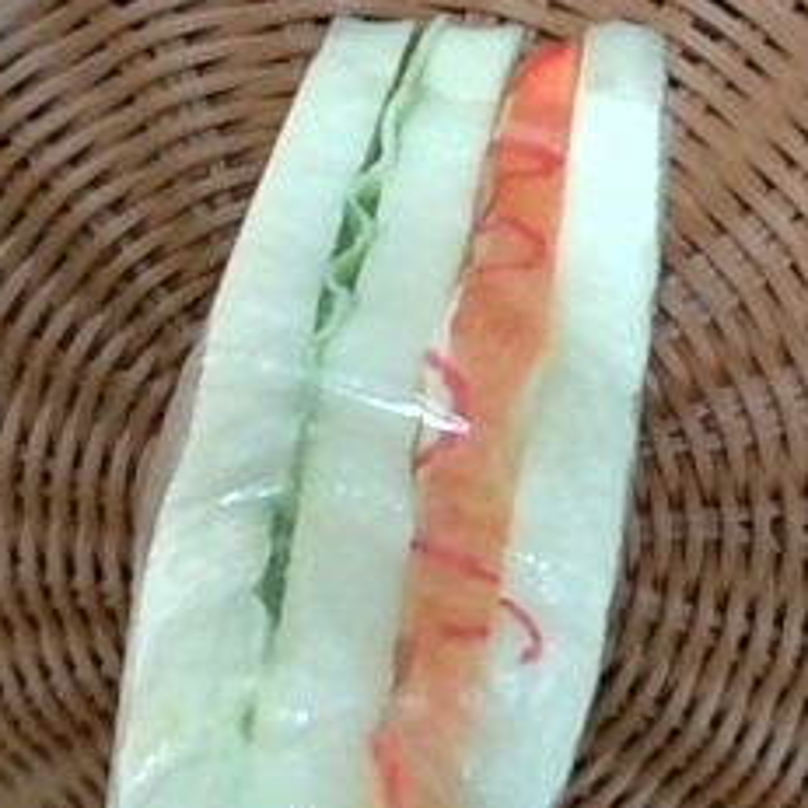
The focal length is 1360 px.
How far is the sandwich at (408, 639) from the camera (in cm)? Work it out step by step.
Real size ≈ 5.0 cm
Opposite edges: (135, 602), (600, 666)
Apparent size = √((600 - 135)² + (666 - 602)²) = 469 px
Distance = focal length × real size / apparent size = 1360 × 5.0 / 469 = 14.5 cm
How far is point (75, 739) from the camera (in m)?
0.242
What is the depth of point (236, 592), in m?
0.141
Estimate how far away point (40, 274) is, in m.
0.224
